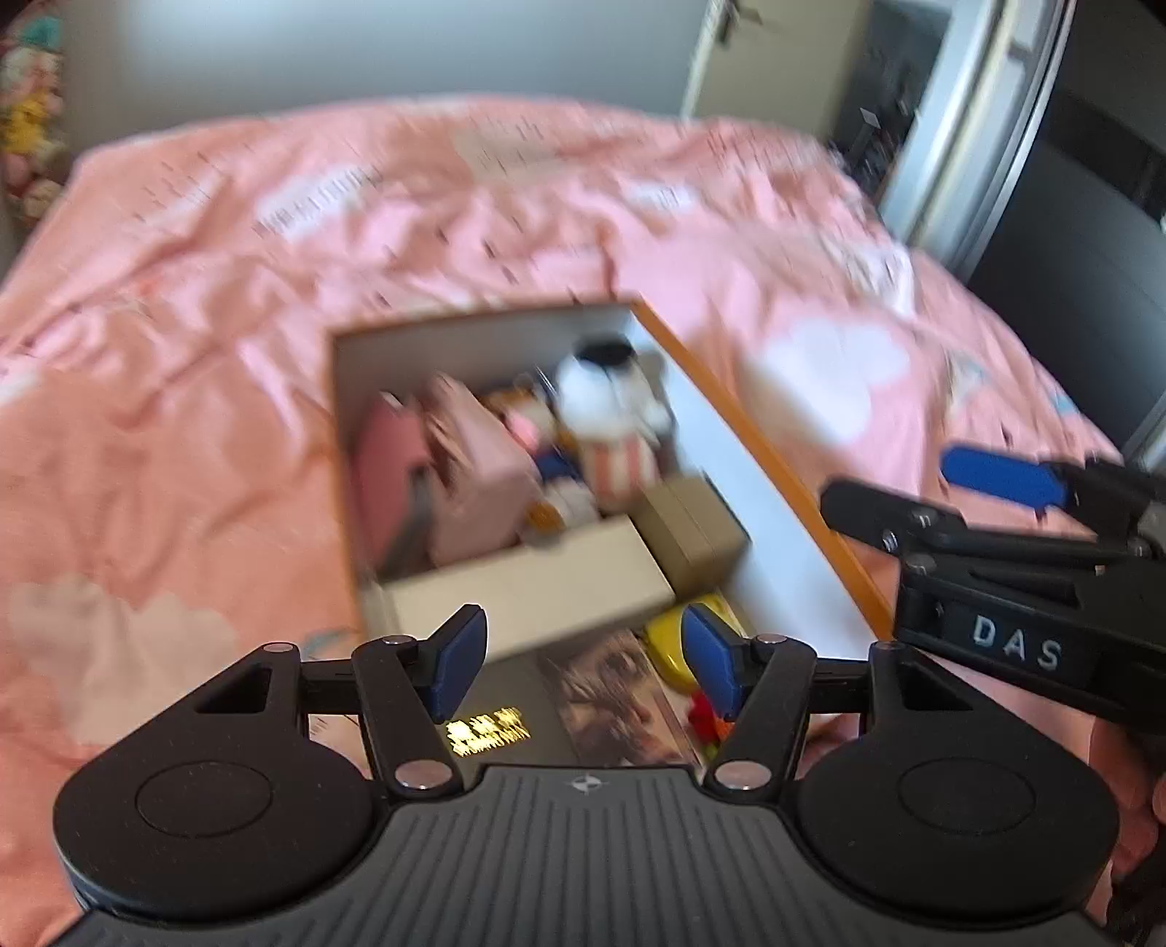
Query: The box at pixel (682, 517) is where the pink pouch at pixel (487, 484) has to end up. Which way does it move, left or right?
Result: right
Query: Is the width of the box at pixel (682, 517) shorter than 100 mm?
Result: yes
